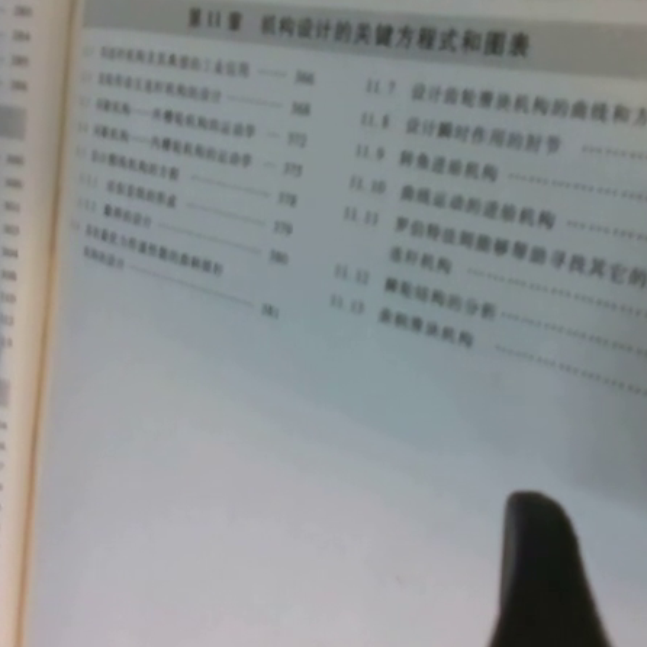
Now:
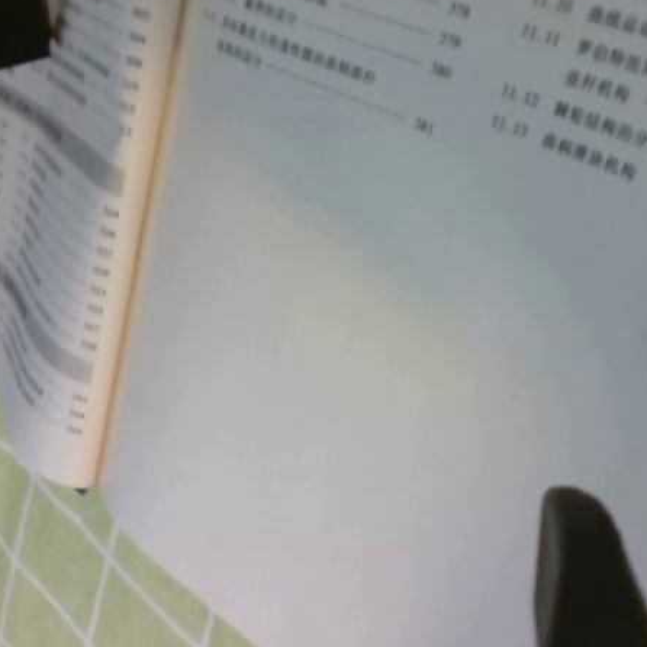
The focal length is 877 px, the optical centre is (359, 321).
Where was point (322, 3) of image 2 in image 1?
[172, 205]
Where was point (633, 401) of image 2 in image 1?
hidden
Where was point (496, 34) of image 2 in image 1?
[325, 218]
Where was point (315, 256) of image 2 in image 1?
[191, 450]
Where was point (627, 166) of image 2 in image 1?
[463, 334]
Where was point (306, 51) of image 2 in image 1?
[162, 250]
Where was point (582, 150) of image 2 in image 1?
[417, 322]
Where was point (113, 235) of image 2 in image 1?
[4, 448]
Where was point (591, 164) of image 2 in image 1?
[428, 335]
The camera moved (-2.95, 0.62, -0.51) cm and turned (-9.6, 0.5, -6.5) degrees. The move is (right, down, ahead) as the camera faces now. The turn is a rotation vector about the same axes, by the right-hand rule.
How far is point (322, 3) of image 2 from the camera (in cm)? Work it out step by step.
Same point in image 1: (172, 205)
Lens distortion: small
With the camera's turn undone = (172, 205) rotated by (9.6, -0.5, 6.5) degrees = (180, 28)
Shift in x = 180 − 322 = -142 px
Pixels from centre = 180 − 359 = -179 px
Depth = (focal length × move right − pixels from centre × move ahead) / shift = (877 × (-2.95) − (-179) × (-0.51)) / (-142) = (-2587.15 − 91.29) / (-142) = -2678.44 / (-142) = 18.9 cm
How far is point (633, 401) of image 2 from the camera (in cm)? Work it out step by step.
Same point in image 1: hidden, so can't triangulate
Estimated depth ≈ 15.8 cm
